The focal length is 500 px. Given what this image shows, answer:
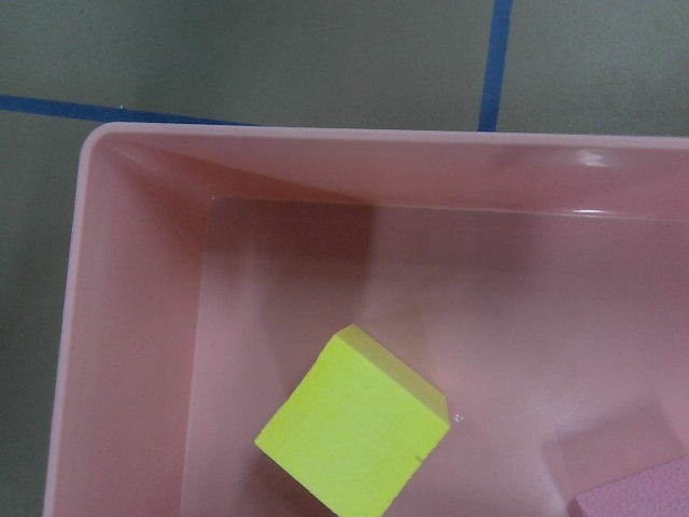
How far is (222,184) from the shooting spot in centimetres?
26.0

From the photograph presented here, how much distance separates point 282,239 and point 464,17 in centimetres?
15.9

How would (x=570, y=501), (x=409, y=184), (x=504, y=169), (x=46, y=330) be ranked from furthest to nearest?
(x=46, y=330) → (x=570, y=501) → (x=409, y=184) → (x=504, y=169)

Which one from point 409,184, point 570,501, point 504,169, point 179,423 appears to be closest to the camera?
point 504,169

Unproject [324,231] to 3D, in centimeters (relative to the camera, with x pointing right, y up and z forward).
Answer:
(-1.0, 1.5, 27.7)

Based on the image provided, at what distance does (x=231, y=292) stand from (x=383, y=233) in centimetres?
9.2

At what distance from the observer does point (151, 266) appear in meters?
0.245

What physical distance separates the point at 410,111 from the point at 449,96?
0.022 meters

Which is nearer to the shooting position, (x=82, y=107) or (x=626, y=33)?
(x=626, y=33)

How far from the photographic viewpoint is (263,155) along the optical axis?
20.4 centimetres

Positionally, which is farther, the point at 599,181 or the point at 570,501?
the point at 570,501

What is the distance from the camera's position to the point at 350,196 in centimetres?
26.2

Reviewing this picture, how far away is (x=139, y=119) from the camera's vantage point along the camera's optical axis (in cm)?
29.9

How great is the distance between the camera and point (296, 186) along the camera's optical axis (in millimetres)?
251

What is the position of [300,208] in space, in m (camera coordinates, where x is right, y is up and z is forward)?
(-0.024, 0.028, 0.280)

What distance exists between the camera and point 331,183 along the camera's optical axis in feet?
0.788

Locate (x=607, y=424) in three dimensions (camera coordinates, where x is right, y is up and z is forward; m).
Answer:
(0.133, -0.084, 0.250)

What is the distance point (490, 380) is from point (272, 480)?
0.425 feet

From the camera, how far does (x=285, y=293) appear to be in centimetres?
27.8

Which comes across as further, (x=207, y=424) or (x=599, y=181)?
(x=207, y=424)

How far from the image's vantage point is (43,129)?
31.0cm

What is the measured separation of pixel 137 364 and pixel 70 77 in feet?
0.627

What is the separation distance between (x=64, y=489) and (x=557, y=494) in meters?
0.228
